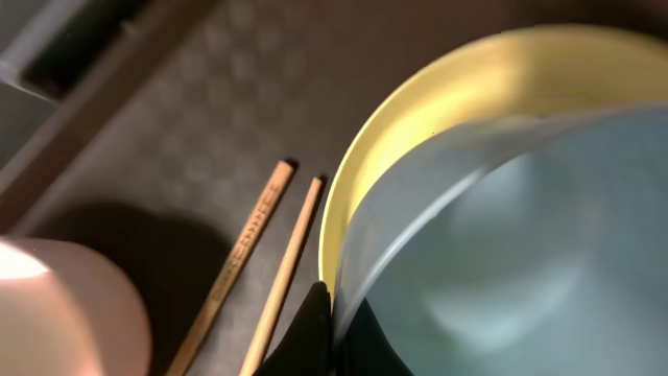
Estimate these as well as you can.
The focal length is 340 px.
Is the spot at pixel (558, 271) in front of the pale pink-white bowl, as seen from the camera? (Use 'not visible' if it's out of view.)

No.

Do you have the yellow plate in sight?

Yes.

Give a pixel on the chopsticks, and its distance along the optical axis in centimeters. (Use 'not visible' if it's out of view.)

(281, 280), 16.0 centimetres

